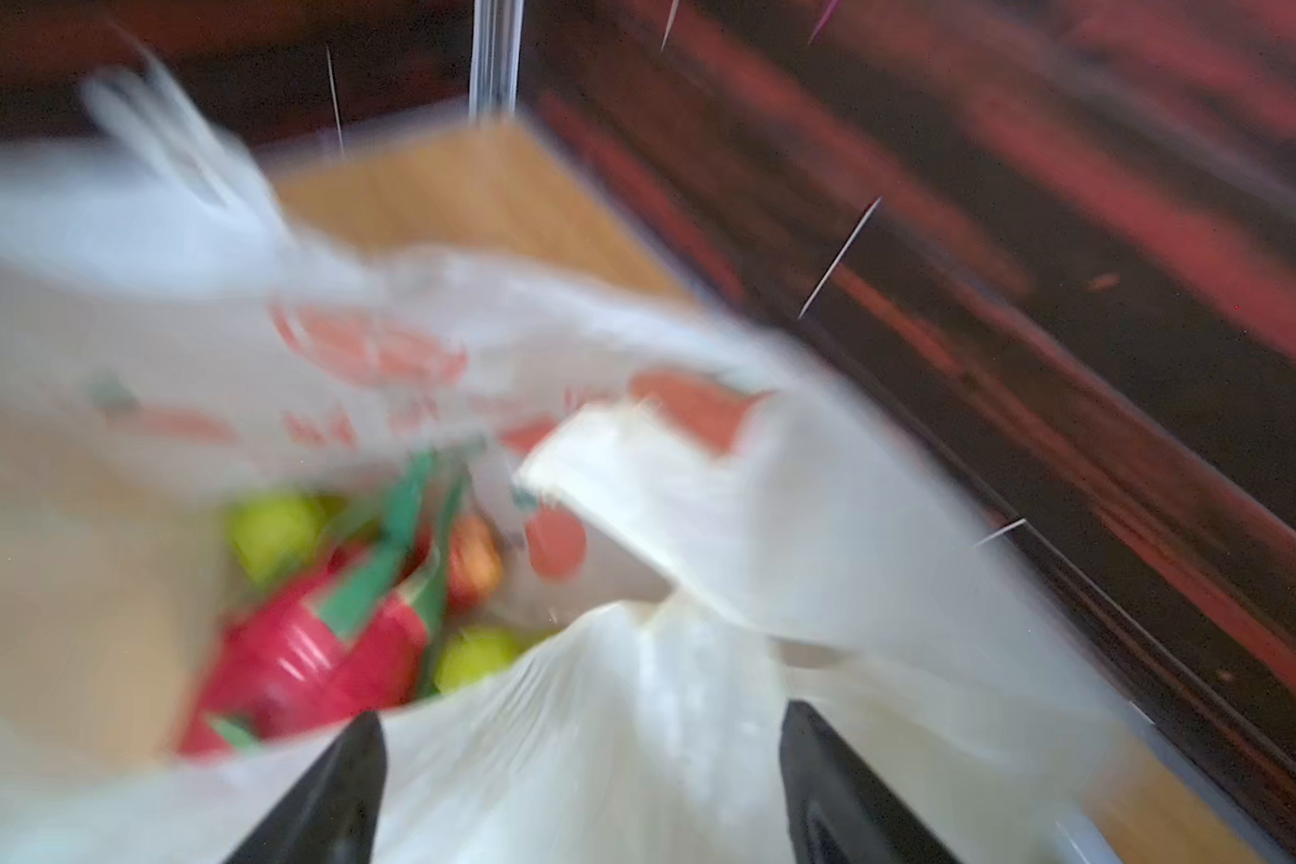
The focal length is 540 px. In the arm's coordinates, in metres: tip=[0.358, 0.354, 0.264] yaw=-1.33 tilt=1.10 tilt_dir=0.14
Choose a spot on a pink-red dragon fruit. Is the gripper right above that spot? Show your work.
Pink-red dragon fruit: pixel (322, 643)
Where the gripper would land: (489, 805)
Error right in the image ≈ -0.081 m
Error up in the image ≈ 0.051 m
Image right, in the arm's axes = (cos(yaw), sin(yaw)) = (cos(-1.33), sin(-1.33)) = (0.238, -0.971)
Image up, in the arm's axes = (-sin(yaw), cos(yaw)) = (0.971, 0.238)
Move = error right * image right + error up * image up = -0.081 * (0.238, -0.971) + 0.051 * (0.971, 0.238) = (0.030, 0.091) m
Target = tip + move = (0.358, 0.354) + (0.030, 0.091) = (0.388, 0.445) m
Length of the move = sqrt(0.030^2 + 0.091^2) = 0.096 m
Lined up (within 0.02 m)? 0.096 >= 0.02, so no
